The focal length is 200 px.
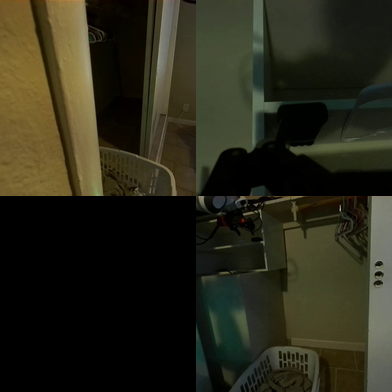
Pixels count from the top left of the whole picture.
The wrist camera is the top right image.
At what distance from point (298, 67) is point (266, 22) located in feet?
0.675

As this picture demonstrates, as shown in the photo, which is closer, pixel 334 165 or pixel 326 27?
pixel 326 27

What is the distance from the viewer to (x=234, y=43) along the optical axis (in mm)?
677

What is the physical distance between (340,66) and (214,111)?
15.55 inches

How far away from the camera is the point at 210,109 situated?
2.030 ft

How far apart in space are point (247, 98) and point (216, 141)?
157 mm

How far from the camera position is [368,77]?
1.964ft

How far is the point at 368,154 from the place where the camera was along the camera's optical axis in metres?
0.616

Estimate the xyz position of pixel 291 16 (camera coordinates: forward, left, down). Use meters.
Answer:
(0.344, 0.004, -0.140)

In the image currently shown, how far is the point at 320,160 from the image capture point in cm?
60.0

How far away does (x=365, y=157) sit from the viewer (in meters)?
0.612

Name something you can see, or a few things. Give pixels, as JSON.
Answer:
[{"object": "clear safety glasses", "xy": [384, 89]}, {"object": "black remote", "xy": [303, 122]}]

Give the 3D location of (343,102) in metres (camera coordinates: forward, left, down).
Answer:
(0.228, -0.057, 0.006)

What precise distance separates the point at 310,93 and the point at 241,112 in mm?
223

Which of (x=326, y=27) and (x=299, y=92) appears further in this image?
(x=299, y=92)

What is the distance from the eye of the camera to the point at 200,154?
0.588 m

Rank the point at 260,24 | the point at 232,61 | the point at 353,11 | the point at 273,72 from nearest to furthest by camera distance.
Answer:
1. the point at 260,24
2. the point at 353,11
3. the point at 273,72
4. the point at 232,61

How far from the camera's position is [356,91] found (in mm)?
667
